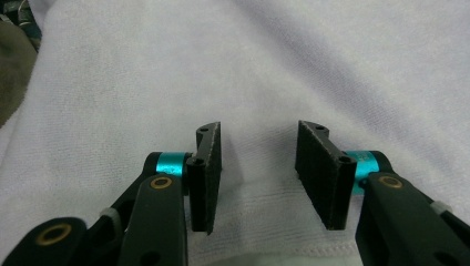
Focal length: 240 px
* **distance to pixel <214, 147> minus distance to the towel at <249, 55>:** -2.3 inches
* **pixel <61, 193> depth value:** 4.2 inches
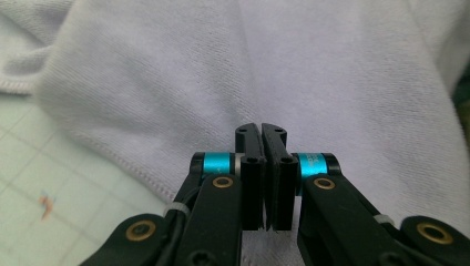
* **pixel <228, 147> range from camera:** 4.2 inches
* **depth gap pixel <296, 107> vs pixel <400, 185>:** 1.2 inches
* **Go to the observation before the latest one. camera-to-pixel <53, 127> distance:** 4.8 inches
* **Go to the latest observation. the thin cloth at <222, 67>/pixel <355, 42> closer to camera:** the thin cloth at <222, 67>
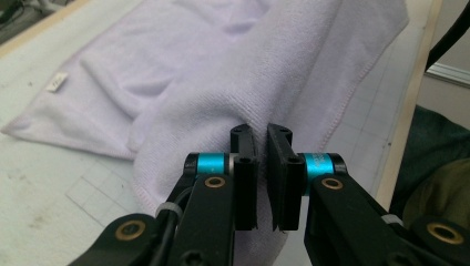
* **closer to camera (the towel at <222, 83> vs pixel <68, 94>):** the towel at <222, 83>
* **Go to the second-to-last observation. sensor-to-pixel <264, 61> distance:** 5.7 inches
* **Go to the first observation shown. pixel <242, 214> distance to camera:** 4.1 inches
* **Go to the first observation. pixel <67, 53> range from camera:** 5.8 inches
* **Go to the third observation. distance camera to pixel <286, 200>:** 3.1 inches
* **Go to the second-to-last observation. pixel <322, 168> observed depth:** 3.2 inches
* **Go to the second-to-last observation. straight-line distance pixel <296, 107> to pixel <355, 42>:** 2.4 inches
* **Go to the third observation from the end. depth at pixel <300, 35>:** 5.8 inches
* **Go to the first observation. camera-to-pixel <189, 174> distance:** 2.8 inches
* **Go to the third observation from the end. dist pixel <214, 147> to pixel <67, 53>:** 5.0 inches
